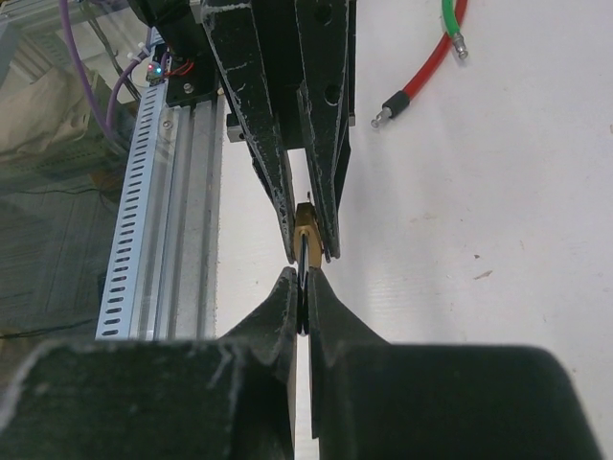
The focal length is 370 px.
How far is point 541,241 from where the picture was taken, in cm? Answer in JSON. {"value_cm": 29.9}
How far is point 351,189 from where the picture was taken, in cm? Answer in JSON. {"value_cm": 36.2}
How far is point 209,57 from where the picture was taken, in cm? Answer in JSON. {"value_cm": 49.5}
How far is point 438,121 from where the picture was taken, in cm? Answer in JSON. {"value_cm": 37.3}
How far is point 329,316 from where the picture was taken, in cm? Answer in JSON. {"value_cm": 9.4}
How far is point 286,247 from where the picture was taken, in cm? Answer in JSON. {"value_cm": 19.1}
